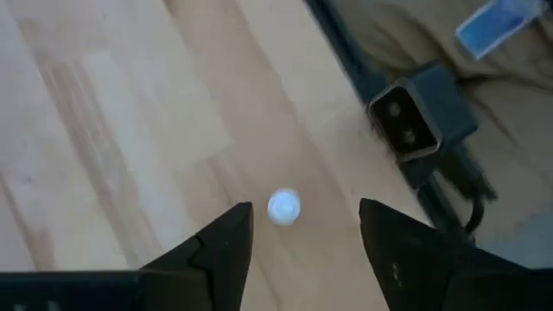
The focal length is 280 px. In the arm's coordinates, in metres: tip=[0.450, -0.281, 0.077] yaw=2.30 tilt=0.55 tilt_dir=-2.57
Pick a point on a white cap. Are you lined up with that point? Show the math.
White cap: at (285, 206)
Spot straight below the gripper: (293, 209)
Error right in the picture: about -0.004 m
Error up in the picture: about 0.001 m
Picture right, in the arm's axes = (cos(yaw), sin(yaw)) = (cos(2.30), sin(2.30)) = (-0.666, 0.746)
Picture up, in the arm's axes = (-sin(yaw), cos(yaw)) = (-0.746, -0.666)
Move = error right * picture right + error up * picture up = -0.004 * (-0.666, 0.746) + 0.001 * (-0.746, -0.666) = (0.002, -0.004) m
New position = tip + move = (0.450, -0.281) + (0.002, -0.004) = (0.452, -0.285) m
Length of the move = sqrt(0.002^2 + (-0.004)^2) = 0.004 m
Lined up (within 0.02 m)? 0.004 < 0.02, so yes
